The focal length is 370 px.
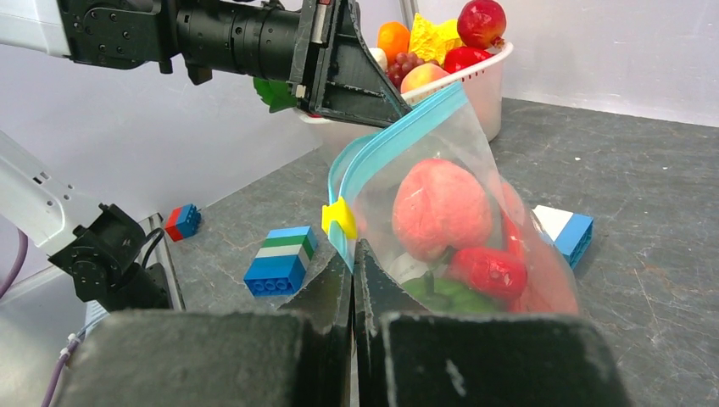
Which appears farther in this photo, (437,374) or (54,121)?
(54,121)

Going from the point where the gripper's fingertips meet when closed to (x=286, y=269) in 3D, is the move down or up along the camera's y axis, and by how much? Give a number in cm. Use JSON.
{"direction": "down", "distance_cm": 6.2}

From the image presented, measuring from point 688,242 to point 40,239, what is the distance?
672 millimetres

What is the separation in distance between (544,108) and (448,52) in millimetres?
217

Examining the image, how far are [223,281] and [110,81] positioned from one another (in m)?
0.425

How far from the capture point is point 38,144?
2.034 feet

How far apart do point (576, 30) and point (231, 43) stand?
593mm

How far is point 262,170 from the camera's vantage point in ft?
2.763

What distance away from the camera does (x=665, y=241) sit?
14.51 inches

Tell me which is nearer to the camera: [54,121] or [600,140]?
[600,140]

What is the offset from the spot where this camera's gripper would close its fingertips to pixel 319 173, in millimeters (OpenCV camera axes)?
(-72, -77, 558)

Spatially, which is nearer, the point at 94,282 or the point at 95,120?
the point at 94,282

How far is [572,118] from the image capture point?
61.7 cm

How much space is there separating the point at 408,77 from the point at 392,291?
1.633ft

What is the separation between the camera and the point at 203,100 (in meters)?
0.729

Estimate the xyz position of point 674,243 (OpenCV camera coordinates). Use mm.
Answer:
(317, 39, 363)

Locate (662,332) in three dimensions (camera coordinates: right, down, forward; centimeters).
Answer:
(25.1, 10.5, 29.8)

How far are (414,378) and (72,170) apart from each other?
82.0cm

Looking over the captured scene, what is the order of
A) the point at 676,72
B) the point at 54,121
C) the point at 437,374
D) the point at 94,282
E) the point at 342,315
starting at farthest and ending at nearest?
the point at 54,121 > the point at 676,72 > the point at 94,282 > the point at 342,315 > the point at 437,374

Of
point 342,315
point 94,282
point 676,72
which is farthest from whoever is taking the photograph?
point 676,72

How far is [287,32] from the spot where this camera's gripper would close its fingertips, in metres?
0.199

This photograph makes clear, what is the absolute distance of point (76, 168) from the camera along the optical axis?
66.0cm

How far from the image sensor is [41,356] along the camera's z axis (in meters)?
0.486

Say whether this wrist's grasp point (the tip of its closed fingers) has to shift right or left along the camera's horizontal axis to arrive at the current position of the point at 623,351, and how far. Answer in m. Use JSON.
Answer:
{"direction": "right", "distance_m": 0.218}

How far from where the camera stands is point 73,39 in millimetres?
282

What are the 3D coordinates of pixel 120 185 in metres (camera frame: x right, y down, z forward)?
(-0.460, -0.038, 0.707)

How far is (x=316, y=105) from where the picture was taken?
0.959 feet
